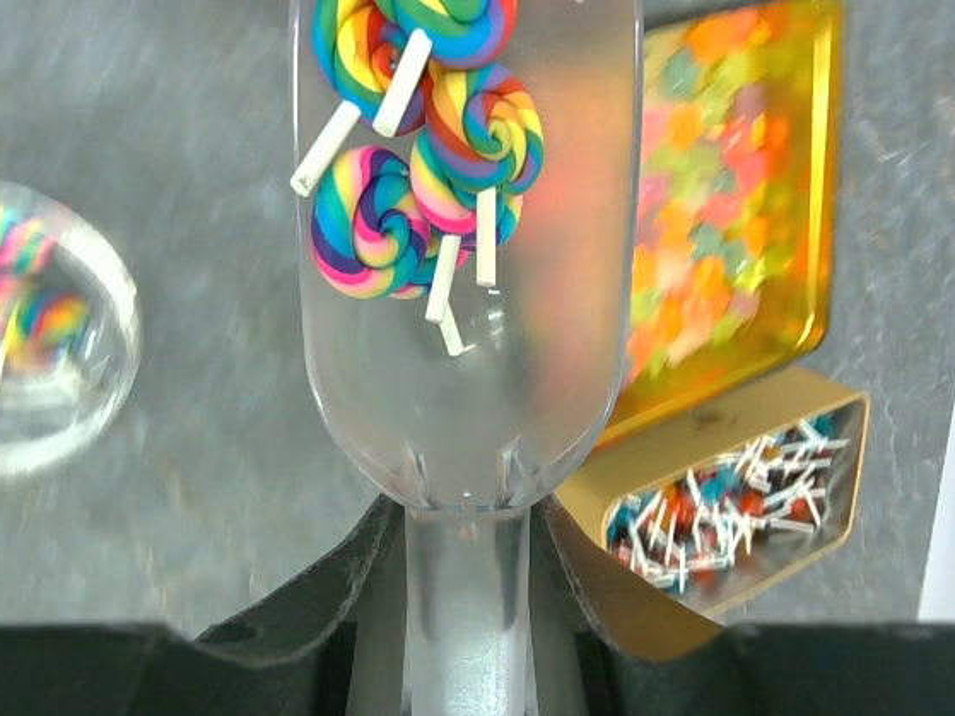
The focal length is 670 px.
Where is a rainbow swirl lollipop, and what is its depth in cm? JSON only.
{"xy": [484, 127], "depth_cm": 10.6}
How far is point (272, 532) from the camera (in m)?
0.316
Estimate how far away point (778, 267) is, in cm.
36.1
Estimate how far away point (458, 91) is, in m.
0.105
